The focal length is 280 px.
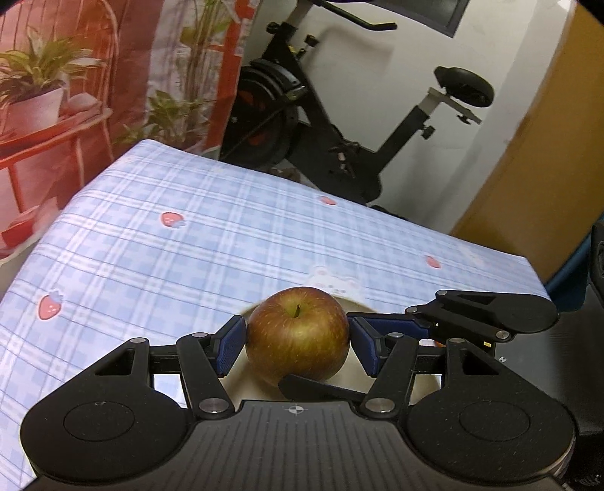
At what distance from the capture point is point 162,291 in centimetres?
20.7

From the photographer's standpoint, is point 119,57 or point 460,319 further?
point 119,57

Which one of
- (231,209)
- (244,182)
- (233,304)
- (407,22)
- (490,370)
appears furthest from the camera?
(407,22)

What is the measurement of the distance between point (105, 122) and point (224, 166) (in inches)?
17.88

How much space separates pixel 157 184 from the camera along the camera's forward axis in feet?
1.00

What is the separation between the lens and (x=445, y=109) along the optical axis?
3.088 ft

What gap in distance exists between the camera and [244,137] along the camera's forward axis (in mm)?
1058

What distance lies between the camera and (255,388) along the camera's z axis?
165 millimetres

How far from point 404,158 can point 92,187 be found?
1.18m

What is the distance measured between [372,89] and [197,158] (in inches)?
40.13

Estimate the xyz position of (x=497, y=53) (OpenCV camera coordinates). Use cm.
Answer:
(80.3, -81.9, 71.5)

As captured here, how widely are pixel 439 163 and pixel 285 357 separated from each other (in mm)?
1213

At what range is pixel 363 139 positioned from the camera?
1.22 meters

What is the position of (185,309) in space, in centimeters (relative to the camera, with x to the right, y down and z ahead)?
(-9.1, 4.4, 20.4)

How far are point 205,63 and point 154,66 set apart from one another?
0.18 m

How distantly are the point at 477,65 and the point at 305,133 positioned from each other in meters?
0.80

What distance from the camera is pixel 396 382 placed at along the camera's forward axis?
0.07m

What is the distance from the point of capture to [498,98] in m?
0.81

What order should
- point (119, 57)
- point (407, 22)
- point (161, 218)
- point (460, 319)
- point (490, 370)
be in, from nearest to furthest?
1. point (490, 370)
2. point (460, 319)
3. point (161, 218)
4. point (119, 57)
5. point (407, 22)

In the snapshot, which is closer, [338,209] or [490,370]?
[490,370]

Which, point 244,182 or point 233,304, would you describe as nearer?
point 233,304

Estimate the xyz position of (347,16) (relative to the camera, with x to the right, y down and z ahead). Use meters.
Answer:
(0.184, -0.956, 0.827)

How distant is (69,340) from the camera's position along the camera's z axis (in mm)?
145
